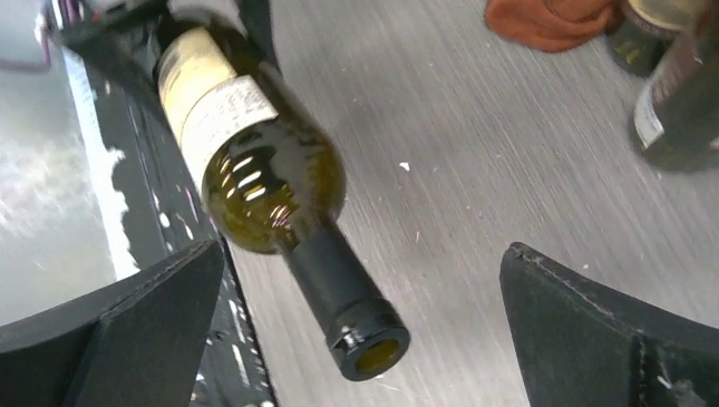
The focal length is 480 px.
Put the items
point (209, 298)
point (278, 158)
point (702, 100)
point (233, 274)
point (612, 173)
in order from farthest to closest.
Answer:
1. point (233, 274)
2. point (612, 173)
3. point (702, 100)
4. point (278, 158)
5. point (209, 298)

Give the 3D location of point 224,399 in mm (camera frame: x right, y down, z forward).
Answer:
(-126, 184, 455)

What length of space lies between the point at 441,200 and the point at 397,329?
0.845 ft

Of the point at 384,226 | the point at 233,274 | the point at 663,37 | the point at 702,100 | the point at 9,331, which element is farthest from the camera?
the point at 233,274

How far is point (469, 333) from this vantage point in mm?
399

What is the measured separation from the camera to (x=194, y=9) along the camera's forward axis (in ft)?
1.079

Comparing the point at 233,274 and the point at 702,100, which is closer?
the point at 702,100

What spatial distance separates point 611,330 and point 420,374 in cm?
34.7

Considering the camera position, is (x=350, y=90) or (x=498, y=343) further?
(x=350, y=90)

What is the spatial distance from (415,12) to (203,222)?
29.5 cm

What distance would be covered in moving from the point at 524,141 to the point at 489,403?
218 millimetres

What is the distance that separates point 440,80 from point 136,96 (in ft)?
0.846

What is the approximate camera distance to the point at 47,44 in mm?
599

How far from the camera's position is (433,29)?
449 mm

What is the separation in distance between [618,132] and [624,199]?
5.5 centimetres

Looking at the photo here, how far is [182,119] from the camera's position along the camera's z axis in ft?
0.868

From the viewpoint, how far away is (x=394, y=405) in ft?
1.344

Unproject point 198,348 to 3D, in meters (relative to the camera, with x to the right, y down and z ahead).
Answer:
(-0.044, 0.040, 0.135)

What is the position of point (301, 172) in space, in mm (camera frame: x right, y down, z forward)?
(-26, -14, 223)

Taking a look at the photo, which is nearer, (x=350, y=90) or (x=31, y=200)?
(x=350, y=90)

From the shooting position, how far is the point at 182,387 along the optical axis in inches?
4.80

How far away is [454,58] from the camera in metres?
0.438

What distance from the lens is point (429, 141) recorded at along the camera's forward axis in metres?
0.434
